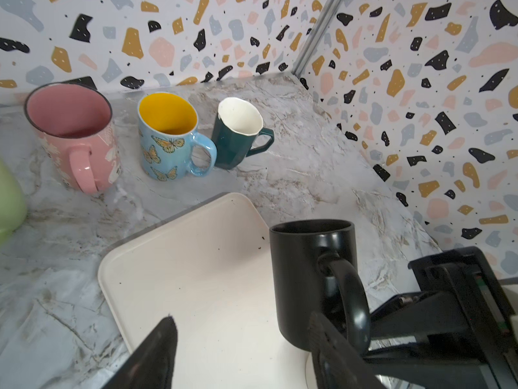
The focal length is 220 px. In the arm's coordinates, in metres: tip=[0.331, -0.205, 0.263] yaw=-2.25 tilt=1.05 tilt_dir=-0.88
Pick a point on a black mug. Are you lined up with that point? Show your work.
Black mug: pixel (305, 269)
Where the gripper would land if it went straight down: (179, 344)
Error right in the image ≈ 0.072 m
Error up in the image ≈ 0.045 m
Image right, in the arm's axes = (cos(yaw), sin(yaw)) = (cos(-2.25), sin(-2.25)) = (-0.628, -0.778)
Image up, in the arm's axes = (-sin(yaw), cos(yaw)) = (0.778, -0.628)
Move = error right * image right + error up * image up = 0.072 * (-0.628, -0.778) + 0.045 * (0.778, -0.628) = (-0.010, -0.084) m
Target = tip + move = (0.331, -0.205) + (-0.010, -0.084) = (0.321, -0.289) m
Distance to move = sqrt((-0.010)^2 + (-0.084)^2) = 0.085 m
Lined up (within 0.02 m)? 0.085 >= 0.02, so no
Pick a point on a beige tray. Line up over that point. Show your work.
Beige tray: pixel (199, 269)
Where the gripper would land if it went straight down: (179, 344)
Error right in the image ≈ 0.017 m
Error up in the image ≈ 0.096 m
Image right, in the arm's axes = (cos(yaw), sin(yaw)) = (cos(-2.25), sin(-2.25)) = (-0.628, -0.778)
Image up, in the arm's axes = (-sin(yaw), cos(yaw)) = (0.778, -0.628)
Move = error right * image right + error up * image up = 0.017 * (-0.628, -0.778) + 0.096 * (0.778, -0.628) = (0.064, -0.074) m
Target = tip + move = (0.331, -0.205) + (0.064, -0.074) = (0.395, -0.279) m
Distance to move = sqrt(0.064^2 + (-0.074)^2) = 0.098 m
Lined up to begin with (within 0.02 m)? 0.098 >= 0.02, so no
